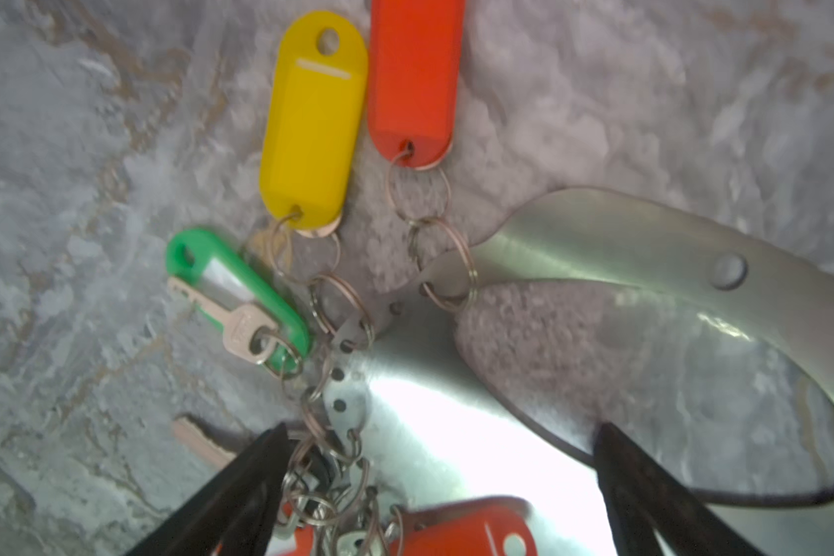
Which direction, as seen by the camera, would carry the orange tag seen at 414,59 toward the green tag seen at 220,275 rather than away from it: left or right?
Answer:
left
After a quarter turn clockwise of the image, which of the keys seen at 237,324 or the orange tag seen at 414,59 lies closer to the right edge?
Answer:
the orange tag
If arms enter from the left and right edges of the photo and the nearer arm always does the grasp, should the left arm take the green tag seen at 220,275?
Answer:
yes
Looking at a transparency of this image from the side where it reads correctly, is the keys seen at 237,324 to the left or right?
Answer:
left
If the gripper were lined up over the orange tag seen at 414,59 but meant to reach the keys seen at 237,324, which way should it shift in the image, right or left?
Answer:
left
